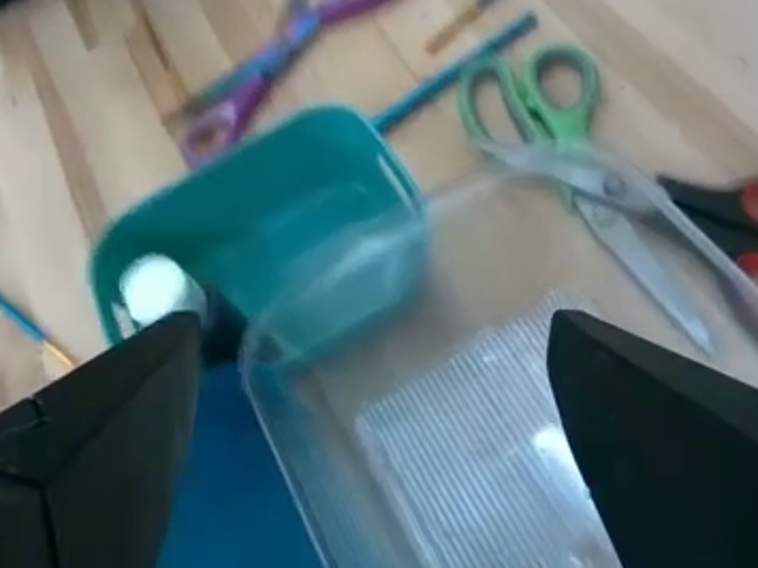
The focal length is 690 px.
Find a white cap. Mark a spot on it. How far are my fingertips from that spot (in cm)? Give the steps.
Where the fingertips would meet: at (379, 336), depth ≈ 11.0 cm
White cap: at (161, 293), depth ≈ 26.7 cm
Ahead = object depth - fingertip depth = 26.7 - 11.0 = 15.7 cm
Right of the fingertips ≈ -7.0 cm
Down from the fingertips ≈ 1.1 cm
Straight-line distance = √(ahead² + right² + down²) = √(15.7² + (-7.0)² + 1.1²) = 17.2 cm
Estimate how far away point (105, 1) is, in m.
0.52
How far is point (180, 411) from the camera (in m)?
0.09
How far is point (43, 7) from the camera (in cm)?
53.9
